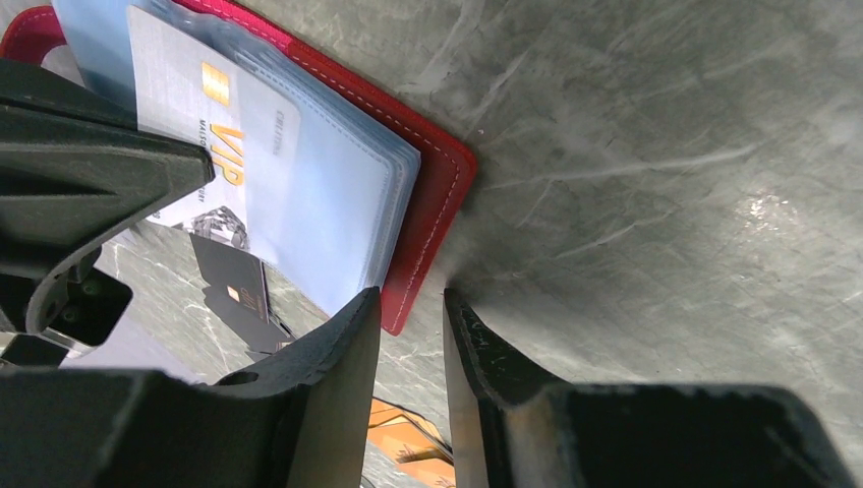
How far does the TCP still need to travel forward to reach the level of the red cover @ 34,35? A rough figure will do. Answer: Still 3 in.
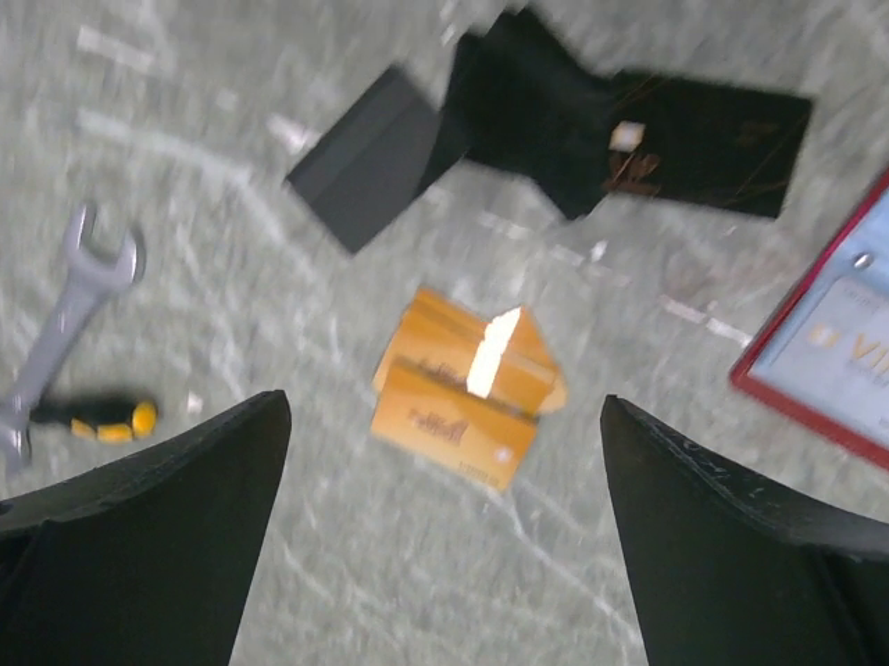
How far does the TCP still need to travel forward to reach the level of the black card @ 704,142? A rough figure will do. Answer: Still 6 in.
